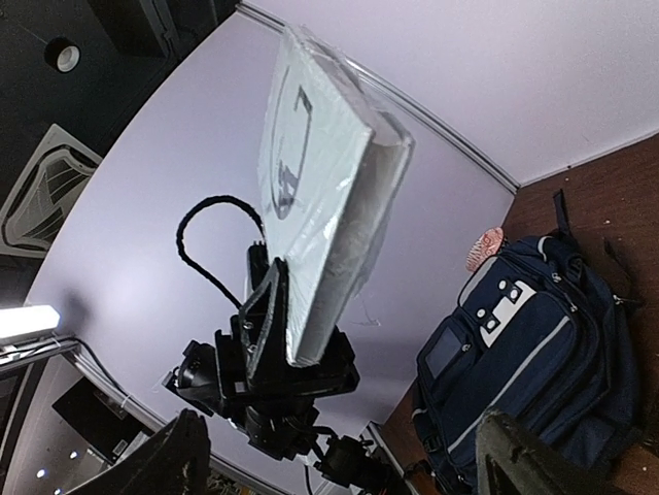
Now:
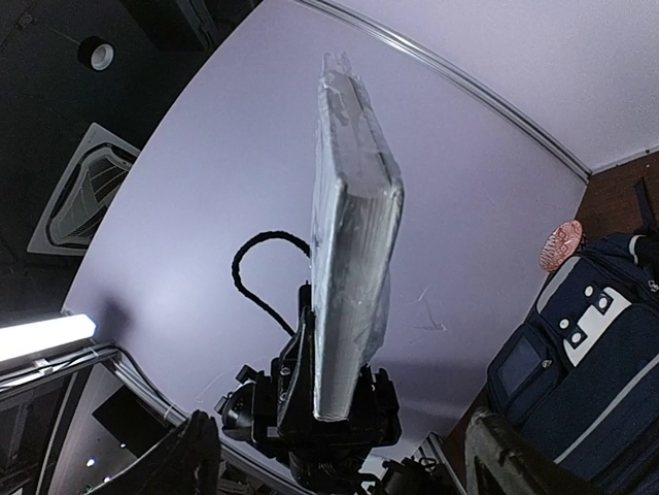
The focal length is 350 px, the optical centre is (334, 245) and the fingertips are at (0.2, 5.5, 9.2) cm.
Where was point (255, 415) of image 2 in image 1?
[222, 371]
